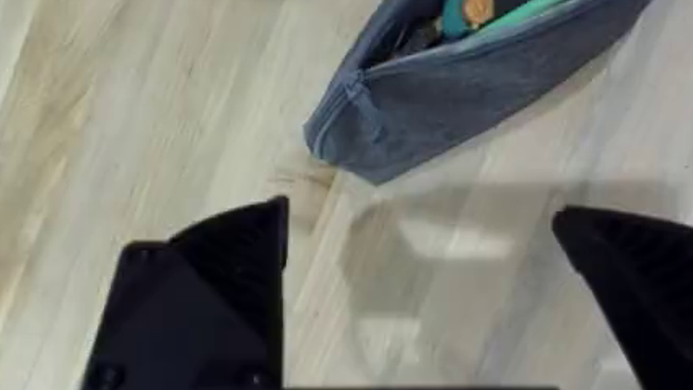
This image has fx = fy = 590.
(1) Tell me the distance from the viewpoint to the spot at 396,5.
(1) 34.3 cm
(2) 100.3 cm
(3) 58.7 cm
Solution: 1
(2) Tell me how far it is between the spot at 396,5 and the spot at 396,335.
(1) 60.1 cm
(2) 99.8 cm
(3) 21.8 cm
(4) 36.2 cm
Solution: 3
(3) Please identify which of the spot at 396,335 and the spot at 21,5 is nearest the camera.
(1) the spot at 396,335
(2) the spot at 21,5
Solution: 1
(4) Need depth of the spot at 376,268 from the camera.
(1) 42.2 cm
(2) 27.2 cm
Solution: 1
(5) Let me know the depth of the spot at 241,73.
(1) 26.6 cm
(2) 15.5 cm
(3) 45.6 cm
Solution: 3
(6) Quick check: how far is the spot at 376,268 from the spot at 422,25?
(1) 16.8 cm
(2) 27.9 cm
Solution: 1
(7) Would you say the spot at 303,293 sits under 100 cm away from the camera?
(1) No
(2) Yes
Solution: 2
